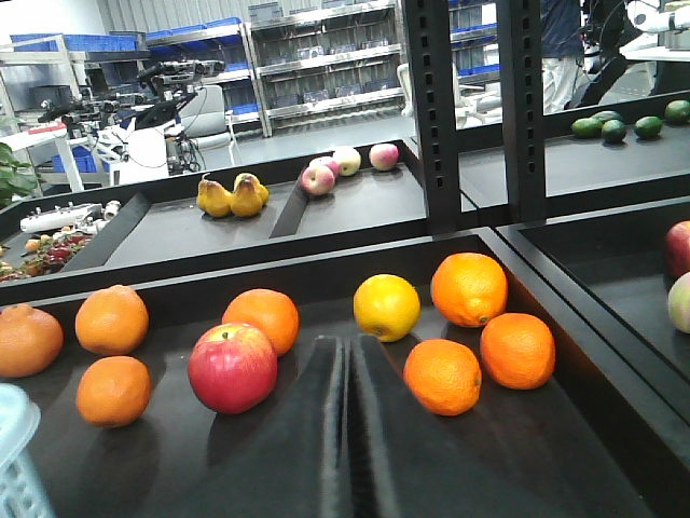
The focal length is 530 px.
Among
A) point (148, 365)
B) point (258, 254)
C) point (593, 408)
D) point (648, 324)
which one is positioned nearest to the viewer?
point (593, 408)

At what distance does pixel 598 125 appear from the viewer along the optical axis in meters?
1.318

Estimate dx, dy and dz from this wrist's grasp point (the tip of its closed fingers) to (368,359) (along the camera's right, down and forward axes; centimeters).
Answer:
(0.5, -0.7, -1.6)

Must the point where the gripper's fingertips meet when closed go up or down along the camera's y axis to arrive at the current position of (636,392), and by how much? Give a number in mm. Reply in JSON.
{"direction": "down", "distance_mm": 93}

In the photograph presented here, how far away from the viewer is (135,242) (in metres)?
1.194

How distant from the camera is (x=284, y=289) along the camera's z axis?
0.800m

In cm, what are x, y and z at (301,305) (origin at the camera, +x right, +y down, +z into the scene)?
(-6.4, 9.8, 80.3)

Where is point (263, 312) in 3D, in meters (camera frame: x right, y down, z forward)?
(-0.100, 0.090, 0.667)

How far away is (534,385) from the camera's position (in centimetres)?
53.0

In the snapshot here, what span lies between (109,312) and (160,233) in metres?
0.528

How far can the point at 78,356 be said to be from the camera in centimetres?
78.6

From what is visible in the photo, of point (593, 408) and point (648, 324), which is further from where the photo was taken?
point (648, 324)

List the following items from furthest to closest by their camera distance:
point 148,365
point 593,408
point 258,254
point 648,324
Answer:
point 258,254, point 148,365, point 648,324, point 593,408

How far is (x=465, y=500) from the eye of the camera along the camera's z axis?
2.40 inches

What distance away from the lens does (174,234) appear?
1.216m

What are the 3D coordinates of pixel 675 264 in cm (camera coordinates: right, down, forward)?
(40.9, 3.0, 66.0)

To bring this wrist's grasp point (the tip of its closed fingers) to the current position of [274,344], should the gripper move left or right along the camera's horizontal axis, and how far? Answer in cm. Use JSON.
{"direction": "left", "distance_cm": 8.6}

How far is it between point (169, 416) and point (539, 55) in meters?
0.654

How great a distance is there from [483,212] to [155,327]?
55.0cm

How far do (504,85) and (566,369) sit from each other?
417 mm

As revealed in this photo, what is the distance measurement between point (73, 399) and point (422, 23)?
0.658m

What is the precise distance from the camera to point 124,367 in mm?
606

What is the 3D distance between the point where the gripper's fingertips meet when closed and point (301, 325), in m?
0.641

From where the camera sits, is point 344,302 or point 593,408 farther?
point 344,302

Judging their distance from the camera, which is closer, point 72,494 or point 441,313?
point 72,494

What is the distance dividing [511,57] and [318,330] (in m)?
0.455

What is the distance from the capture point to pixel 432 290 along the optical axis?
68.2 cm
